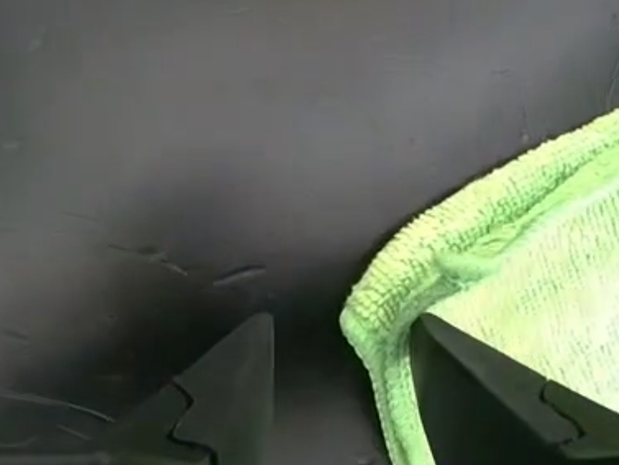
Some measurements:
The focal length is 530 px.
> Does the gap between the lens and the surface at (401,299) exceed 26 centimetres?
No
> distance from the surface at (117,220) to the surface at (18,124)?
Roughly 3.0 centimetres.
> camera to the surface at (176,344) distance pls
12.6 centimetres or so.
